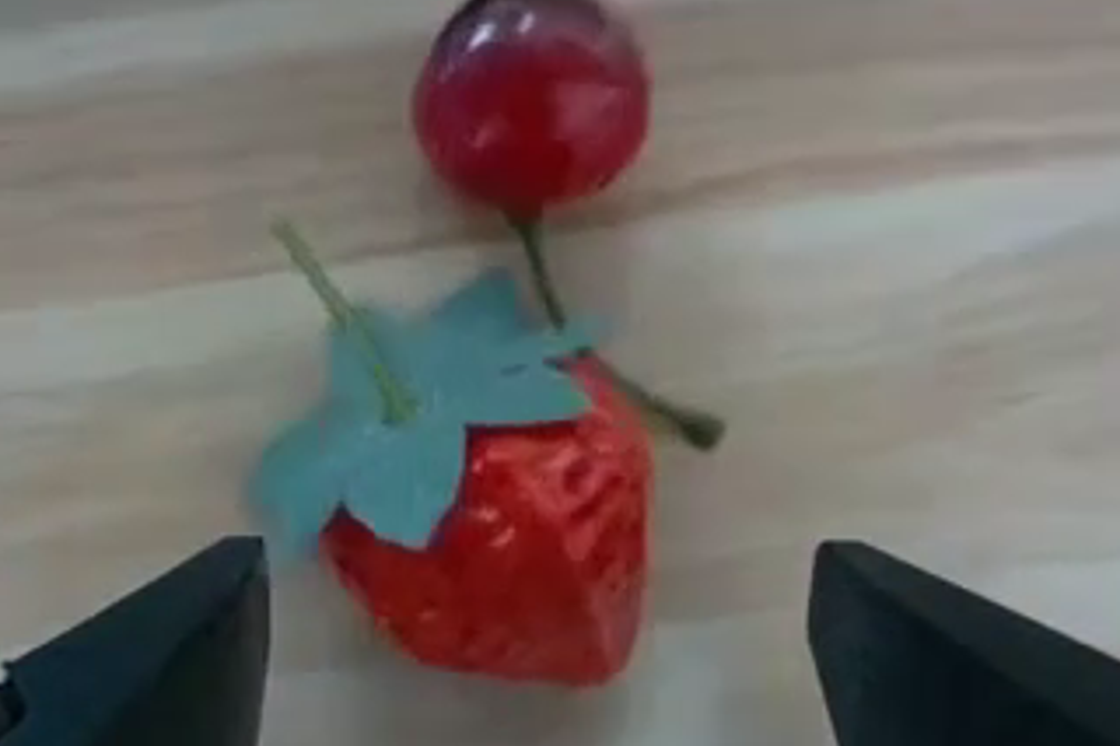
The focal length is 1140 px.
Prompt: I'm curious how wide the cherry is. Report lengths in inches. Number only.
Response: 0.9

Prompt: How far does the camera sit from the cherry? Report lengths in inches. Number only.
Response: 4.3

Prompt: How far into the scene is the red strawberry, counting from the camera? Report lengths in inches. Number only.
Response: 3.9

